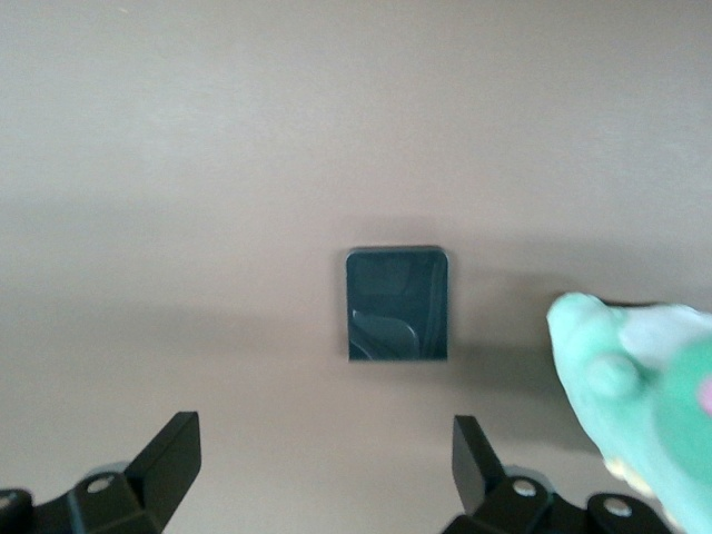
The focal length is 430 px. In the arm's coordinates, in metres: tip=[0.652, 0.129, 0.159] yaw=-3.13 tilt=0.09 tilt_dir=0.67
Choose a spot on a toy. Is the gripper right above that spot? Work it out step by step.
Toy: at (645, 401)
Spot straight below the gripper: (357, 312)
Gap right in the picture ≈ 0.150 m
Gap up in the picture ≈ -0.016 m
Picture right, in the arm's axes = (cos(yaw), sin(yaw)) = (cos(-3.13), sin(-3.13)) = (-1.000, -0.012)
Picture up, in the arm's axes = (-sin(yaw), cos(yaw)) = (0.012, -1.000)
Move = gap right · picture right + gap up · picture up = 0.150 · (-1.000, -0.012) + (-0.016) · (0.012, -1.000) = (-0.150, 0.014) m
Target = tip + move = (0.652, 0.129) + (-0.150, 0.014) = (0.502, 0.143) m
Length of the move = √((-0.150)² + 0.014²) = 0.151 m
Lined up (within 0.02 m)? 0.151 ≥ 0.02, so no
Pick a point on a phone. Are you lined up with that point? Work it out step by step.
Phone: at (396, 303)
Spot straight below the gripper: (357, 312)
Gap right in the picture ≈ 0.029 m
Gap up in the picture ≈ 0.007 m
Picture right, in the arm's axes = (cos(yaw), sin(yaw)) = (cos(-3.13), sin(-3.13)) = (-1.000, -0.012)
Picture up, in the arm's axes = (-sin(yaw), cos(yaw)) = (0.012, -1.000)
Move = gap right · picture right + gap up · picture up = 0.029 · (-1.000, -0.012) + 0.007 · (0.012, -1.000) = (-0.029, -0.007) m
Target = tip + move = (0.652, 0.129) + (-0.029, -0.007) = (0.623, 0.122) m
Length of the move = √((-0.029)² + (-0.007)²) = 0.030 m
Lined up (within 0.02 m)? 0.030 ≥ 0.02, so no
